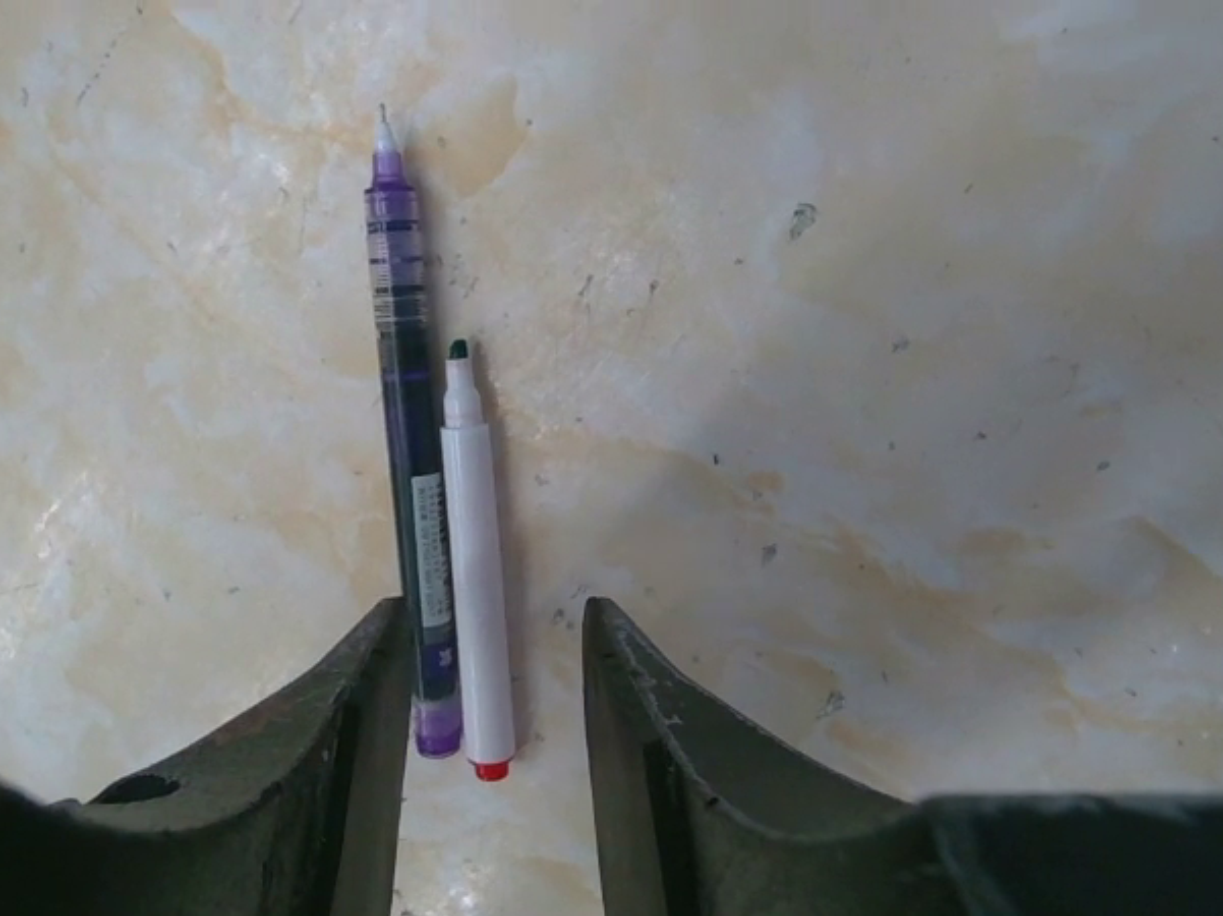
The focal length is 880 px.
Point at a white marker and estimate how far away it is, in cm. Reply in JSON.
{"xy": [469, 483], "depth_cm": 16.1}
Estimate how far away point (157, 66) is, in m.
0.169
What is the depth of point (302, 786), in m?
0.074
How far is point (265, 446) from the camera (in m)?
0.183
